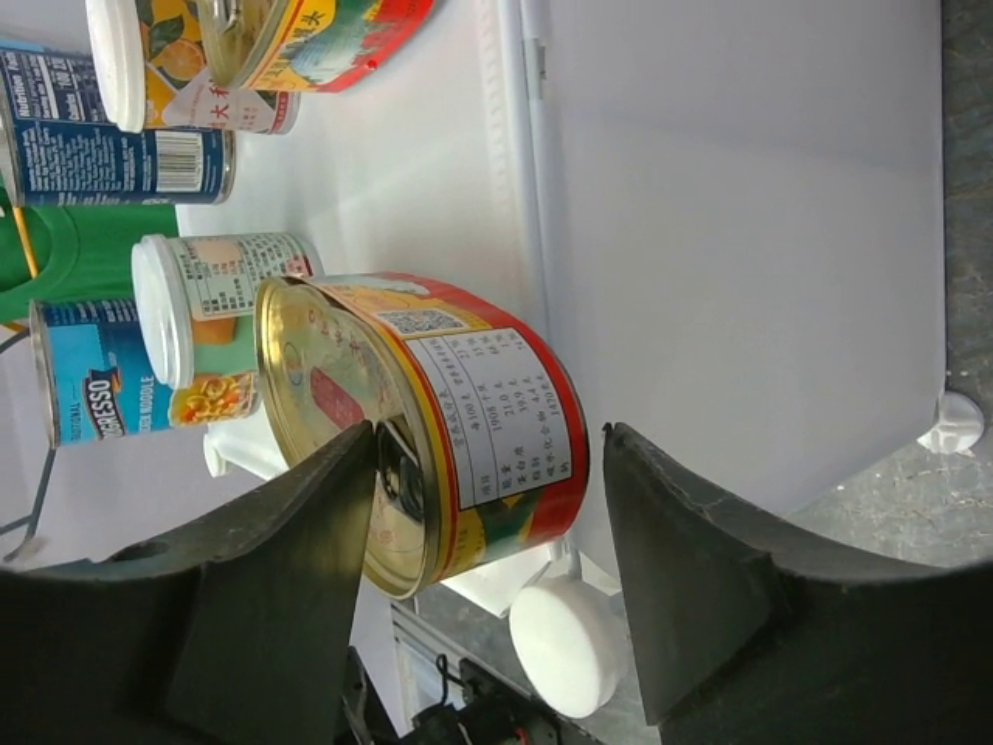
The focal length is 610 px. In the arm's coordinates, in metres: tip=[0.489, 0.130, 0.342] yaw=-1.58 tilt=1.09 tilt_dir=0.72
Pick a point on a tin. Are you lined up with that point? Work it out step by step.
Tin: pixel (470, 402)
Going straight down, the gripper lands at: (682, 400)
Gap right in the picture ≈ 0.014 m, after correcting for the viewing angle (in raw pixels, the point is left of the landing spot)
Gap up in the picture ≈ 0.014 m
Picture right, in the arm's axes = (cos(yaw), sin(yaw)) = (cos(-1.58), sin(-1.58)) = (-0.009, -1.000)
Picture up, in the arm's axes = (-sin(yaw), cos(yaw)) = (1.000, -0.009)
Move = gap right × picture right + gap up × picture up = 0.014 × (-0.009, -1.000) + 0.014 × (1.000, -0.009) = (0.014, -0.014) m
Target = tip + move = (0.489, 0.130) + (0.014, -0.014) = (0.503, 0.116) m
Distance to move = √(0.014² + (-0.014)²) = 0.01980 m
Lined up (within 0.02 m)? 0.01980 < 0.02, so yes
